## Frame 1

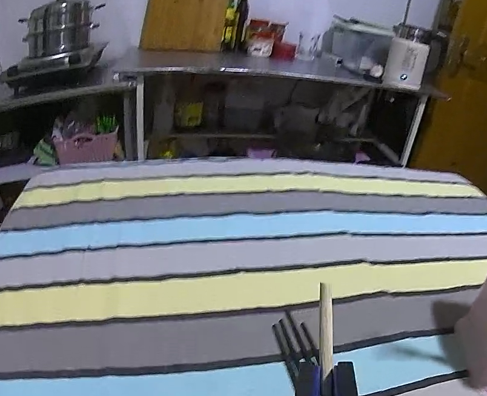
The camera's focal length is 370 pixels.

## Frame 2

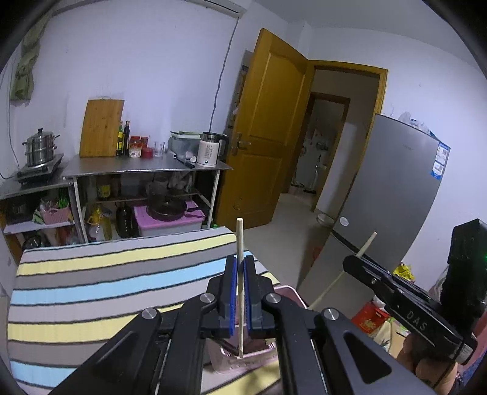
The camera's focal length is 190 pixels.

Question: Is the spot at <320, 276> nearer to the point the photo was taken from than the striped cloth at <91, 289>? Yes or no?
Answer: no

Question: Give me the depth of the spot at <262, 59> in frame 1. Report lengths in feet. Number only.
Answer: 4

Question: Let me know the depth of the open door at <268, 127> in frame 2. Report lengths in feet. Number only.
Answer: 5

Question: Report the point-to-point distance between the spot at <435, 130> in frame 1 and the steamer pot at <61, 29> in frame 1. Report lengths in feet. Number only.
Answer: 5

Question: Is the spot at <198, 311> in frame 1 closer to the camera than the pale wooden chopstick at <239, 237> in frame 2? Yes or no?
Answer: no

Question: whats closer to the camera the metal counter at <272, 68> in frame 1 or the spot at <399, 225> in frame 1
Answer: spot at <399, 225> in frame 1

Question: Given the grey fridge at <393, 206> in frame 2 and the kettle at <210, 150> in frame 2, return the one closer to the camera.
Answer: grey fridge

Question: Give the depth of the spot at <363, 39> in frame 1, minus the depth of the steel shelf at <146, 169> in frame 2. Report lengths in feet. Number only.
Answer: 1

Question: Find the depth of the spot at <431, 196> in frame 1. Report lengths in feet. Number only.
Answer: 2

